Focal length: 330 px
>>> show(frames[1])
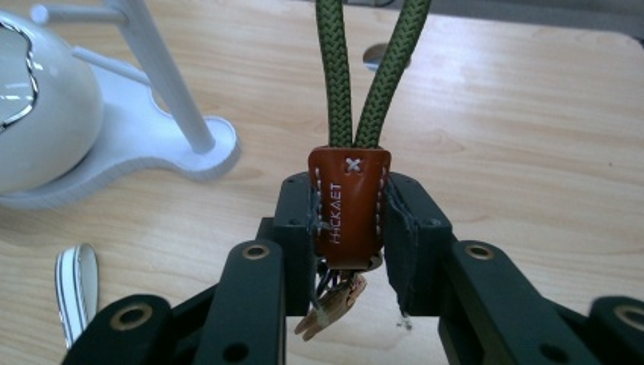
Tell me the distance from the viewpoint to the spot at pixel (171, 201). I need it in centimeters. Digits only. 26.7
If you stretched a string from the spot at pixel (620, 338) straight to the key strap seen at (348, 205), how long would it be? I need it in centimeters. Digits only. 5.6
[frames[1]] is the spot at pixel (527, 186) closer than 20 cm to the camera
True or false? false
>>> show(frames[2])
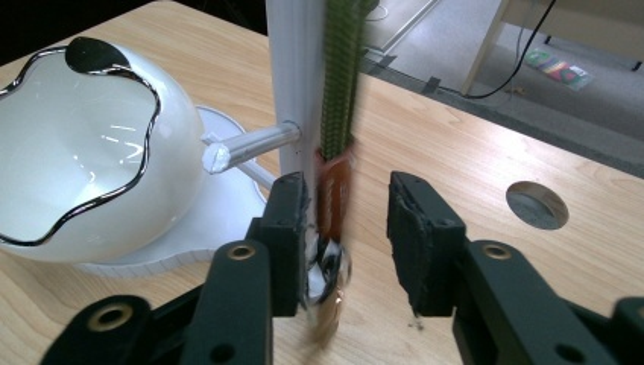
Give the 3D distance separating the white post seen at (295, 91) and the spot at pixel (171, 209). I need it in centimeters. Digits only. 12.9
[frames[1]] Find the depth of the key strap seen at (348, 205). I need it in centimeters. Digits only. 8.7
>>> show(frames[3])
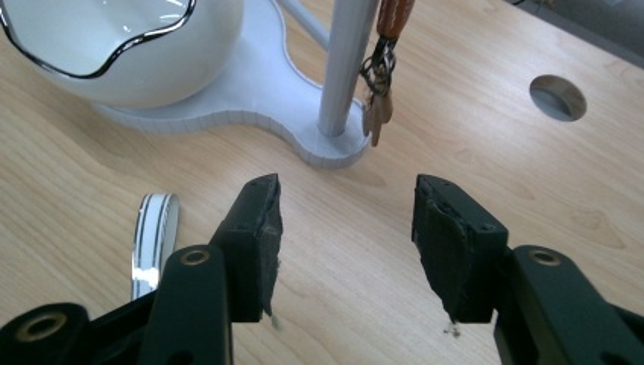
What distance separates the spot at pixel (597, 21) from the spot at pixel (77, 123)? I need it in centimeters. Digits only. 172.8
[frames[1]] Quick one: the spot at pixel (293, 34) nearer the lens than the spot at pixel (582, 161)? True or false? false
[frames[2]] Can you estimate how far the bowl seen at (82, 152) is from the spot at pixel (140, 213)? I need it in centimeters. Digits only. 10.9
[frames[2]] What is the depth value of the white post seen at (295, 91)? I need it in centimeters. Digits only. 9.5
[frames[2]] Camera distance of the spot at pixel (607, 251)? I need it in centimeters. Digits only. 24.6
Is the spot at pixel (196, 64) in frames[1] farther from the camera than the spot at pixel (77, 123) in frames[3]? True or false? true
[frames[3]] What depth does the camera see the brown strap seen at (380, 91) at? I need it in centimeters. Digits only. 17.4
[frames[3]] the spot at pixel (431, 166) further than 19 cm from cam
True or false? true
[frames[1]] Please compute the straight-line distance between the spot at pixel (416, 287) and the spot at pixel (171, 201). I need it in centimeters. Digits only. 24.0
